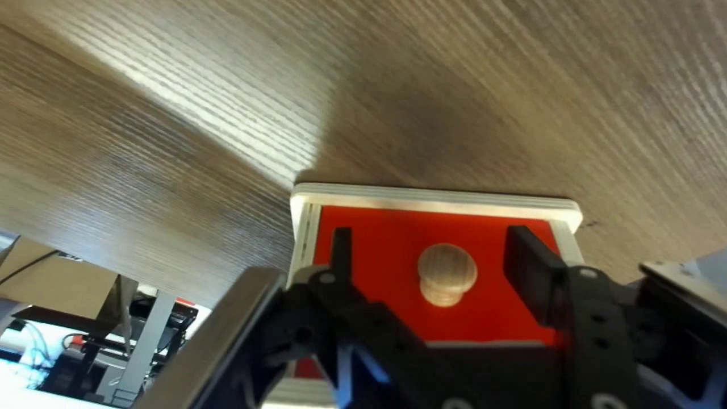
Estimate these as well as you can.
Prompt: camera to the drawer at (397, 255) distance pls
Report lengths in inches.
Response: Approximately 7.9 in

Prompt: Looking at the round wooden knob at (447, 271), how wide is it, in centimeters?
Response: Approximately 2.4 cm

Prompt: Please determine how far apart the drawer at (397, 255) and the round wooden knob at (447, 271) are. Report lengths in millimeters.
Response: Approximately 31 mm

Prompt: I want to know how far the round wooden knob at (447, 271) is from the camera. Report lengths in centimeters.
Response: Approximately 17.5 cm

